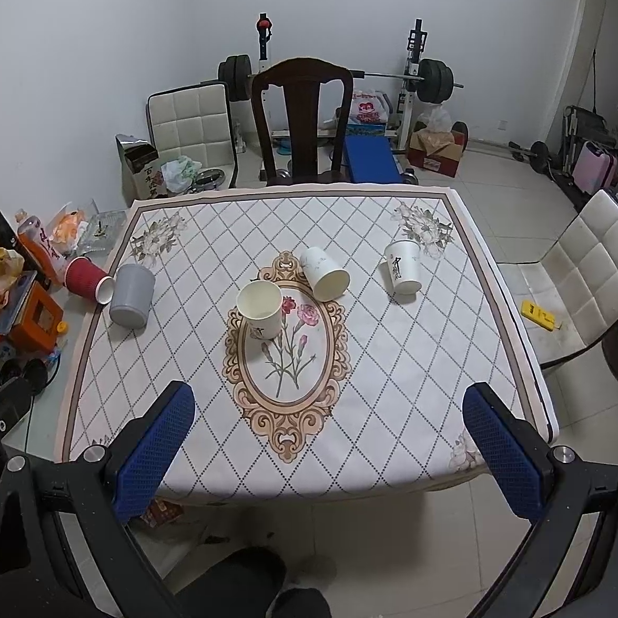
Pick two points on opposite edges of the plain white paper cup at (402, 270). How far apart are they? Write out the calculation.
True size ~ 10.4 cm
Edge pixels: (401, 240), (403, 294)
Size in pixels = sqrt((403 - 401)**2 + (294 - 240)**2) = 54 px
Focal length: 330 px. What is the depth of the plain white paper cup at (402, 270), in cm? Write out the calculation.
Distance from the camera = focal length * true size / size in pixels = 330 * 10.4 / 54 = 63.6 cm
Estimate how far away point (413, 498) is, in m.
0.968
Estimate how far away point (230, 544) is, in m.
0.811
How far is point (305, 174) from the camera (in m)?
1.389
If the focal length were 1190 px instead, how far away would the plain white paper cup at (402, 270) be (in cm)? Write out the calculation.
Distance from the camera = focal length * true size / size in pixels = 1190 * 10.4 / 54 = 229.2 cm
